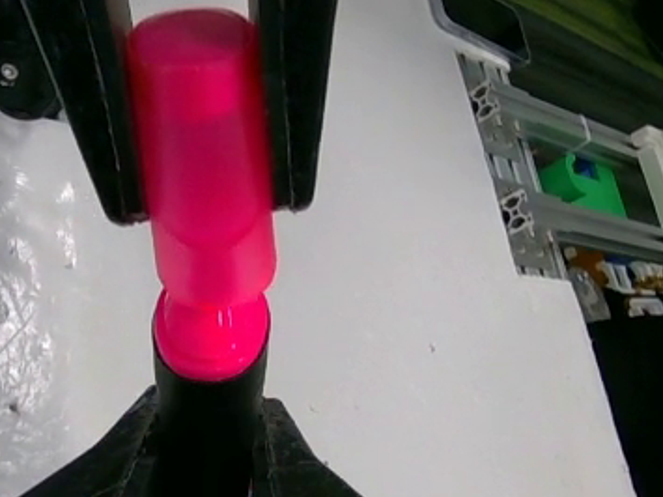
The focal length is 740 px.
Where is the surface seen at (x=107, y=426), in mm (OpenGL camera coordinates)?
(-116, -92, -364)

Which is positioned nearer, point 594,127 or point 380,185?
point 380,185

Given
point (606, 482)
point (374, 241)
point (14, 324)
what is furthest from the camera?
point (606, 482)

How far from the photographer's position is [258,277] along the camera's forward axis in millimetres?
97

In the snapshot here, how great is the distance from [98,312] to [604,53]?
11.579 ft

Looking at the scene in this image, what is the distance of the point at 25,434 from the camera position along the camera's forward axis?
0.333m

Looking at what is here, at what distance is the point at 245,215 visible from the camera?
90 mm

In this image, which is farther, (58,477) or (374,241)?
(374,241)

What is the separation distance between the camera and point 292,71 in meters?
0.083

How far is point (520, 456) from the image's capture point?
1.905 feet

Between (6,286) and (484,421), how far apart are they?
14.60 inches

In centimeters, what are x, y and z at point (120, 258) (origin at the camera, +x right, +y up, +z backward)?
(-12.1, -0.6, -41.3)

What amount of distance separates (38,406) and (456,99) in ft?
1.703

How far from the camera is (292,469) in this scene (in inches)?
3.88

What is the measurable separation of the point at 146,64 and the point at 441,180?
600 millimetres

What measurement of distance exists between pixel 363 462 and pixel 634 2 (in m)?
4.174

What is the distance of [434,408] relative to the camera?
539 millimetres

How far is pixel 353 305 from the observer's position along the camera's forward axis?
530 millimetres

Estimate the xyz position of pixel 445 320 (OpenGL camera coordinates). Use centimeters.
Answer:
(8.8, -5.8, -58.9)

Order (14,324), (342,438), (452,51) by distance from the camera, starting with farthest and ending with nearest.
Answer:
1. (452,51)
2. (342,438)
3. (14,324)

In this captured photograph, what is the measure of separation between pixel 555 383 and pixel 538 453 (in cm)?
7.7

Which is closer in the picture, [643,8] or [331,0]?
[331,0]

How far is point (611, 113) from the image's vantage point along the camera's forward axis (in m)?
3.311
